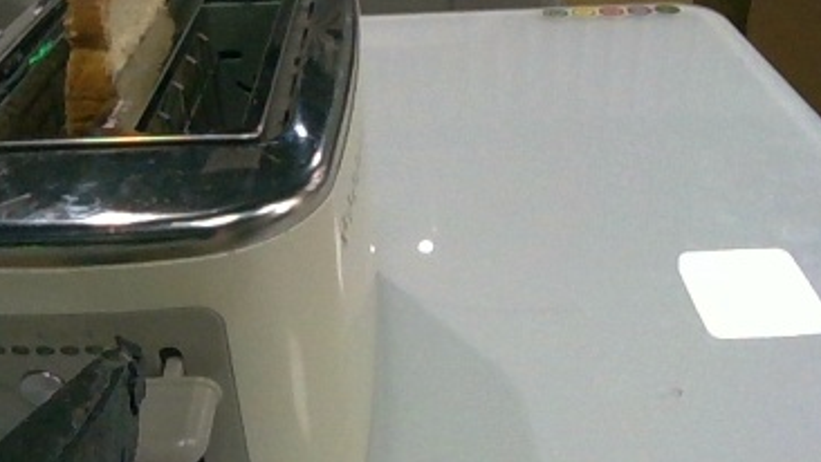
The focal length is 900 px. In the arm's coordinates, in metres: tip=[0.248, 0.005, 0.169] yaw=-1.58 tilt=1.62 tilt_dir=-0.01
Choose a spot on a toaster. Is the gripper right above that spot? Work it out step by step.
Toaster: pixel (198, 236)
Spot straight below the gripper: below the picture
Error right in the picture ≈ -0.071 m
Error up in the picture ≈ 0.133 m
Picture right, in the arm's axes = (cos(yaw), sin(yaw)) = (cos(-1.58), sin(-1.58)) = (-0.009, -1.000)
Picture up, in the arm's axes = (-sin(yaw), cos(yaw)) = (1.000, -0.009)
Move = error right × picture right + error up × picture up = -0.071 × (-0.009, -1.000) + 0.133 × (1.000, -0.009) = (0.134, 0.070) m
Target = tip + move = (0.248, 0.005) + (0.134, 0.070) = (0.382, 0.075) m
Length of the move = √(0.134² + 0.070²) = 0.151 m
Lined up (within 0.02 m)? 0.151 ≥ 0.02, so no
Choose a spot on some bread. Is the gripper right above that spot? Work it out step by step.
Bread: pixel (120, 19)
Spot straight below the gripper: below the picture
Error right in the picture ≈ -0.121 m
Error up in the picture ≈ 0.246 m
Picture right, in the arm's axes = (cos(yaw), sin(yaw)) = (cos(-1.58), sin(-1.58)) = (-0.009, -1.000)
Picture up, in the arm's axes = (-sin(yaw), cos(yaw)) = (1.000, -0.009)
Move = error right × picture right + error up × picture up = -0.121 × (-0.009, -1.000) + 0.246 × (1.000, -0.009) = (0.247, 0.119) m
Target = tip + move = (0.248, 0.005) + (0.247, 0.119) = (0.495, 0.124) m
Length of the move = √(0.247² + 0.119²) = 0.274 m
Lined up (within 0.02 m)? 0.274 ≥ 0.02, so no
